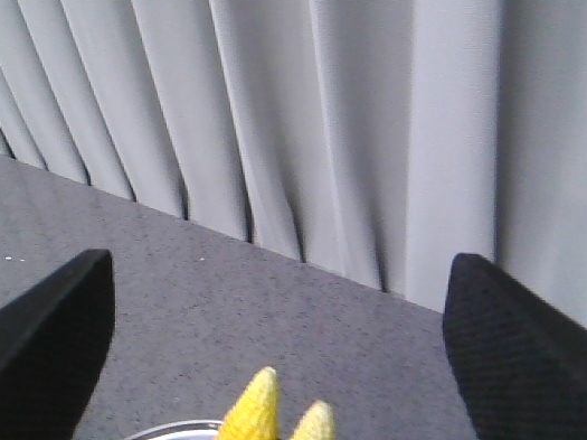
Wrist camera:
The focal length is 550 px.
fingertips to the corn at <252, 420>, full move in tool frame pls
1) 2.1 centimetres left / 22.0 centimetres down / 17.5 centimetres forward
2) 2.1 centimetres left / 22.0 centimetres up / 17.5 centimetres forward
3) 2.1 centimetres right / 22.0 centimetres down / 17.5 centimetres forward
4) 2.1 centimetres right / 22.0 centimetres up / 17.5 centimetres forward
1
